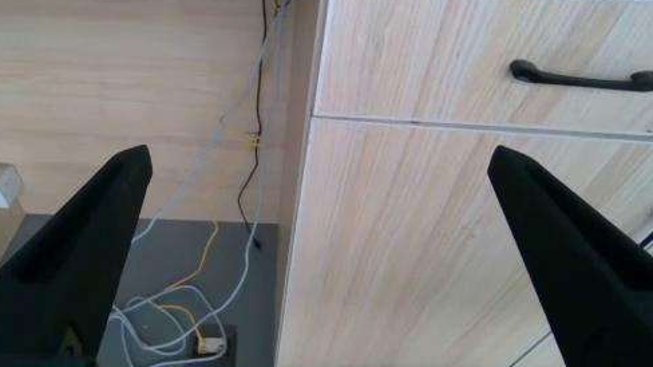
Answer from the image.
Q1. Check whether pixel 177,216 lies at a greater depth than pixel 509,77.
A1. Yep.

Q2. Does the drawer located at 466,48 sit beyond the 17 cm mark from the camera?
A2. Yep.

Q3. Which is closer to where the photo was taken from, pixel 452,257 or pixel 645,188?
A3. Pixel 645,188 is nearer the lens.

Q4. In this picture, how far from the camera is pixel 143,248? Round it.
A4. Estimated at 124 cm.

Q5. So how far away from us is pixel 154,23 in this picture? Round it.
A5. It's roughly 87 cm from the lens.

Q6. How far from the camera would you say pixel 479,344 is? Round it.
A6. 77 cm.

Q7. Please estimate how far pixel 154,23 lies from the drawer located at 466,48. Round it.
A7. Approximately 72 cm.

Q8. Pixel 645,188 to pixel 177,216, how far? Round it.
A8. Just about 113 cm.

